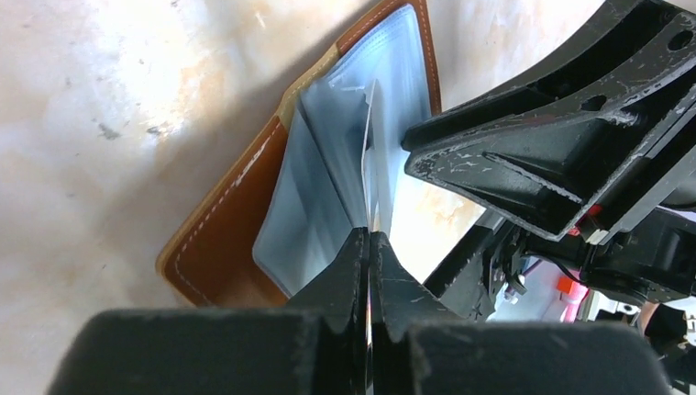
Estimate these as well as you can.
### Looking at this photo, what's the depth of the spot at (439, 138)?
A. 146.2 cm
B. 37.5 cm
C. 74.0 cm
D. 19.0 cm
D

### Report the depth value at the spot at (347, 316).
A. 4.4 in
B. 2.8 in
B

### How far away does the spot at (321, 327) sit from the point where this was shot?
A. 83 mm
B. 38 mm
B

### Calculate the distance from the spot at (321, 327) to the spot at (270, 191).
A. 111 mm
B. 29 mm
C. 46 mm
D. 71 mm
A

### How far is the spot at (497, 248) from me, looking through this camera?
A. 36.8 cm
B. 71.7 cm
A

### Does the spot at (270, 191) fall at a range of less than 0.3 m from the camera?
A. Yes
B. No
A

